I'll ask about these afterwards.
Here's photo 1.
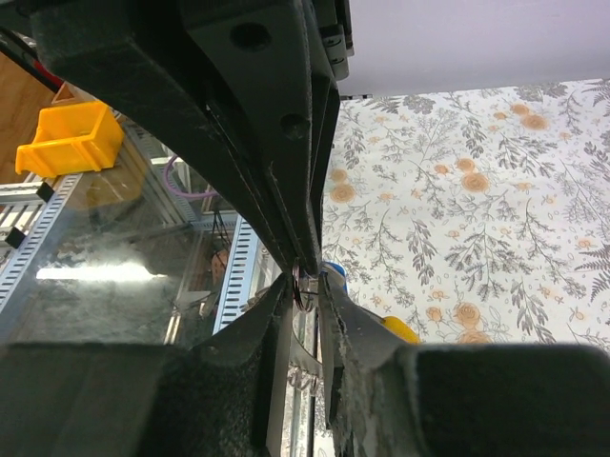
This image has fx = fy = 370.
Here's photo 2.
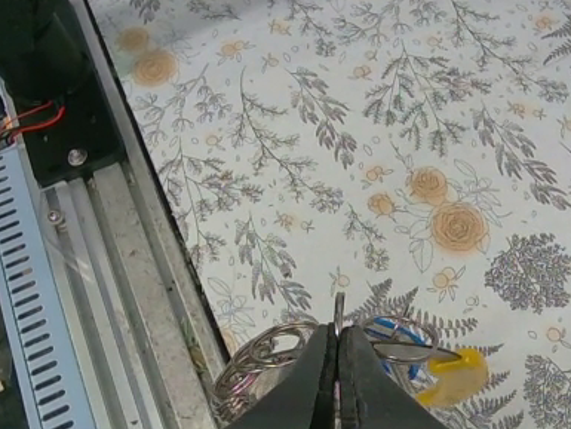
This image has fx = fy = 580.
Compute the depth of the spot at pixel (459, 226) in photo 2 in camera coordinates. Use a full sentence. Looking through the camera, the spot at pixel (459, 226) in photo 2 is about 40.5 centimetres away.
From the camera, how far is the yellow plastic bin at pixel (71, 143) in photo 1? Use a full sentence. Along the camera's viewing axis, the yellow plastic bin at pixel (71, 143) in photo 1 is 64.3 centimetres out.
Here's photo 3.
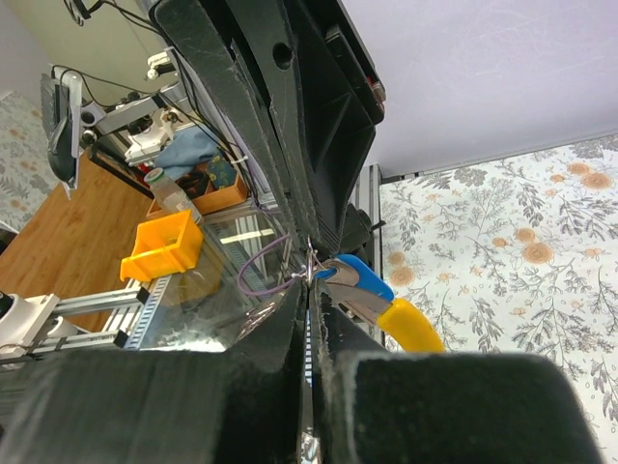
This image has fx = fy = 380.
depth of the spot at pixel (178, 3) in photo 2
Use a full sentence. In camera coordinates, the spot at pixel (178, 3) in photo 2 has a depth of 55.1 centimetres.
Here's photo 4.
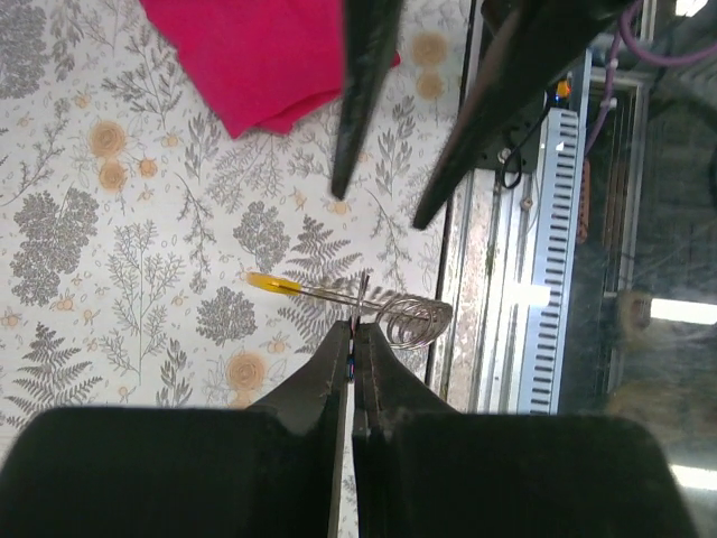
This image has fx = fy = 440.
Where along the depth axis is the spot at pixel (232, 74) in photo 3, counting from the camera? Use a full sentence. Measured from the camera, the spot at pixel (232, 74) in photo 3 is 15.6 centimetres away.
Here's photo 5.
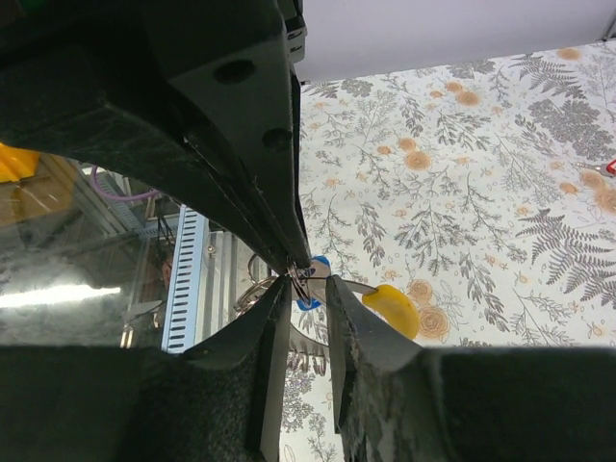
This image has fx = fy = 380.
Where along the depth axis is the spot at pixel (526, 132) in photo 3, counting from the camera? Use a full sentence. Relative to the camera, the spot at pixel (526, 132) in photo 3 sits at a depth of 75.6 centimetres.
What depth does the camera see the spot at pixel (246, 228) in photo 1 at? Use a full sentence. The range from the camera to the spot at pixel (246, 228) in photo 1 is 57.5 centimetres.
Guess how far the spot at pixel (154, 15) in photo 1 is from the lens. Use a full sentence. By my estimate, the spot at pixel (154, 15) in photo 1 is 7.7 centimetres from the camera.
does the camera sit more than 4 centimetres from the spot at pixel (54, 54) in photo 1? Yes.
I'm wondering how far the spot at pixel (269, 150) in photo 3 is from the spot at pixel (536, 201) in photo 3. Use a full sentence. A straight line from the spot at pixel (536, 201) in photo 3 to the spot at pixel (269, 150) in photo 3 would be 61.3 centimetres long.
